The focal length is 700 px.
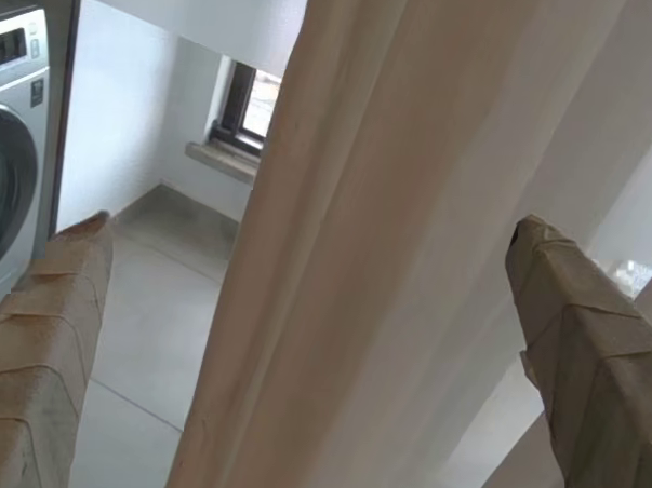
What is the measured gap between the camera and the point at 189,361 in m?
1.893

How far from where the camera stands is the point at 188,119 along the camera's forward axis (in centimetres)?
231.4

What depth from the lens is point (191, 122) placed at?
7.626 ft

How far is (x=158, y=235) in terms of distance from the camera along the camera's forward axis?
2.266m

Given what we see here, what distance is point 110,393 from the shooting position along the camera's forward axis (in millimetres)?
1723

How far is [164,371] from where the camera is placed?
6.047ft

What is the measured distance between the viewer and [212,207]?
2424mm

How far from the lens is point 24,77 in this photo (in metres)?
1.468

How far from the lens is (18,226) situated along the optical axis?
165.9 centimetres
